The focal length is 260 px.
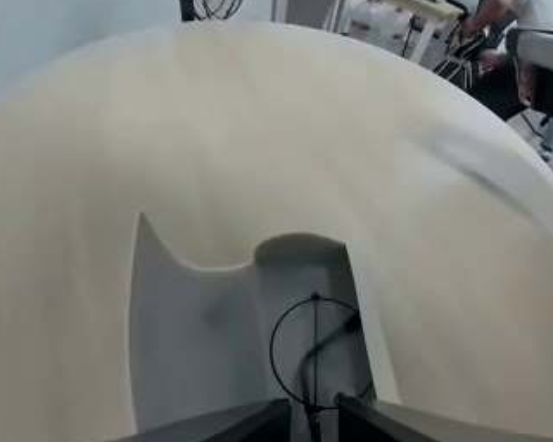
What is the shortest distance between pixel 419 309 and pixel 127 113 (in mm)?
297

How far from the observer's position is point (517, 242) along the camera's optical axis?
0.546 ft

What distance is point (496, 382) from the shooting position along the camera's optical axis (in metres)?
0.10

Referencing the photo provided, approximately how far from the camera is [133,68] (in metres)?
0.30

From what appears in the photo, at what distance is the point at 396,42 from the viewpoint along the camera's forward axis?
2.33m

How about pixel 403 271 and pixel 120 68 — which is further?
pixel 120 68

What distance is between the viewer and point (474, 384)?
10.5 centimetres

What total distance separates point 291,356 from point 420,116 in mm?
284

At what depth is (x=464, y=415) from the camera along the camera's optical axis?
0.10 m

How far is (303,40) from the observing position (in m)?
0.37

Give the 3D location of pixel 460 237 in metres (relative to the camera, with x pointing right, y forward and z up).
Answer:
(0.135, 0.165, -0.008)

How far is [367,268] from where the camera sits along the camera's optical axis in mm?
146

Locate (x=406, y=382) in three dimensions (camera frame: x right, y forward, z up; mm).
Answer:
(66, 107, -82)

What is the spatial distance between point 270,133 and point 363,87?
15.4 cm

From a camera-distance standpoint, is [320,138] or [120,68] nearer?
[320,138]

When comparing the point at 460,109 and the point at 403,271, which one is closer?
the point at 403,271

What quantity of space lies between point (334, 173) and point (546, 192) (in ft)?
0.88

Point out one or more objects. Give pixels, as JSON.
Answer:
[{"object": "thin black wire glasses", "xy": [313, 346]}, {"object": "open case", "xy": [189, 325]}]
